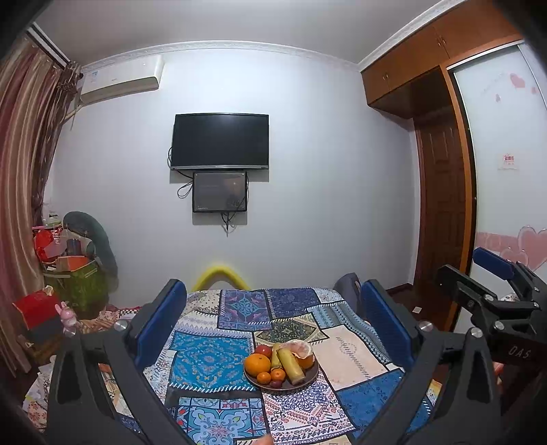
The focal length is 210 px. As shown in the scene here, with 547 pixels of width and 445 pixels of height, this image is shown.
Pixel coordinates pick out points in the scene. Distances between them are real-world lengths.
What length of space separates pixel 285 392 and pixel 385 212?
6.353 ft

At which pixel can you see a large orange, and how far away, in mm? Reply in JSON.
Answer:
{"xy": [257, 365], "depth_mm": 423}

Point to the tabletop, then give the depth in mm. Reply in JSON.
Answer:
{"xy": [352, 346], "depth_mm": 536}

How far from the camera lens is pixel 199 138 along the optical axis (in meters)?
1.388

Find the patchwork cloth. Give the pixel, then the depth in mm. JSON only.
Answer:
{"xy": [209, 359], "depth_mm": 472}

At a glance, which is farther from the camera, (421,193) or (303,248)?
(421,193)

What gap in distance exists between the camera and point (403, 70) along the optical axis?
3.899 feet

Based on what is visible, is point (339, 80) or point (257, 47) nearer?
point (257, 47)

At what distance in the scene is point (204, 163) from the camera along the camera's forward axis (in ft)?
4.625

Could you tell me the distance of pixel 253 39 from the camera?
138.9cm

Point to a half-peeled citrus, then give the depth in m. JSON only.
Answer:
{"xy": [301, 351], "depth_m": 0.457}

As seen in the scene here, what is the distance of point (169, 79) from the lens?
1.331 meters

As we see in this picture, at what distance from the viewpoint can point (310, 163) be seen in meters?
1.676

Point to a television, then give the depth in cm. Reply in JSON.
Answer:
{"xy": [219, 141], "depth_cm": 142.6}

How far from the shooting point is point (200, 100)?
1.422 metres

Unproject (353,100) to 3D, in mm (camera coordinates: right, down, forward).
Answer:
(782, -1197, 1745)

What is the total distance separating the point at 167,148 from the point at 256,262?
3.728 ft

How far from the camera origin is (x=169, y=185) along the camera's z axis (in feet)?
4.672

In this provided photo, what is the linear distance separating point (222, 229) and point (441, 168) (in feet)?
7.120

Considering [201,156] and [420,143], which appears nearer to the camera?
[201,156]

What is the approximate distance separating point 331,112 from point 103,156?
2.039m

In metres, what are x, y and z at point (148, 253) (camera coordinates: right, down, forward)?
(-0.981, 0.255, 1.407)
